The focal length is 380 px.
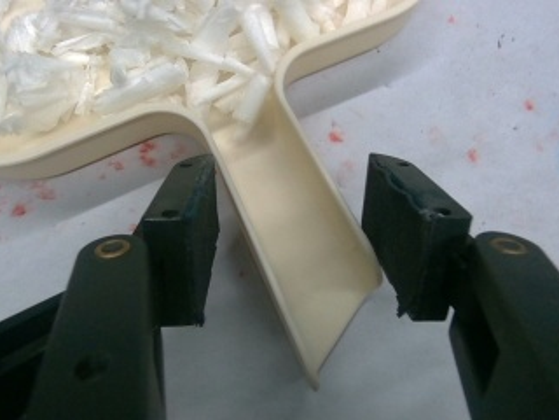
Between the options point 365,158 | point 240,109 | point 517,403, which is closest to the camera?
point 517,403

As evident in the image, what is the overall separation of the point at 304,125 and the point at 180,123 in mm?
44

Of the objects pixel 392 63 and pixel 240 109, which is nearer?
pixel 240 109

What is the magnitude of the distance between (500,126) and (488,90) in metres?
0.014

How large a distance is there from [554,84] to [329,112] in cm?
8.1

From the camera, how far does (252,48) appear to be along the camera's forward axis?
0.342 feet

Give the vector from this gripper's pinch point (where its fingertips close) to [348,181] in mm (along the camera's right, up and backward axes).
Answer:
(20, 5, -15)

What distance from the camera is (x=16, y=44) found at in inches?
4.58

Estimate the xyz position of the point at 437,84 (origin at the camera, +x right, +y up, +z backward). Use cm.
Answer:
(5.5, 4.4, -13.3)

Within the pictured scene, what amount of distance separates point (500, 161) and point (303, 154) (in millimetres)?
71

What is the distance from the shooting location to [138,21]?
0.346ft

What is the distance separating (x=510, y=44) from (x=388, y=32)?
0.158 ft

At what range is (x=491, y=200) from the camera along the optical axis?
0.403ft

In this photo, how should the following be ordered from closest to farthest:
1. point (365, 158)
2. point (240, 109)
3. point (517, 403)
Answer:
point (517, 403) < point (240, 109) < point (365, 158)

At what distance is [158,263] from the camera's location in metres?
0.072

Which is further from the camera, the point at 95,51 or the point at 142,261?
the point at 95,51

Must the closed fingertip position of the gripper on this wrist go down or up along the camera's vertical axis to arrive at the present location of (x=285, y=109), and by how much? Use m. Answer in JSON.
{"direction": "up", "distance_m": 0.022}

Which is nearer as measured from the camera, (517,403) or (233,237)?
(517,403)

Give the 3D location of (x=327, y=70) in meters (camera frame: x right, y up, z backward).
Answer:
(0.017, 0.049, -0.133)

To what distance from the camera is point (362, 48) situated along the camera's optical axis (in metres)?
0.129

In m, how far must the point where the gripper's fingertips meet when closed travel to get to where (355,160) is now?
0.030

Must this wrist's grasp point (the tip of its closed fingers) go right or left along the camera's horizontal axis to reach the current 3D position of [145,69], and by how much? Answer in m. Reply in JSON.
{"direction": "left", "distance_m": 0.040}

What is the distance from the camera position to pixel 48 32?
0.116 meters

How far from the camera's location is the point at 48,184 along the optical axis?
11.8cm

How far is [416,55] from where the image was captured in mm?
136

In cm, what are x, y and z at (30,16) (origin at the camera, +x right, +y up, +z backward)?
(-8.0, 6.2, -11.9)

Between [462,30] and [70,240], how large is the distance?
152 millimetres
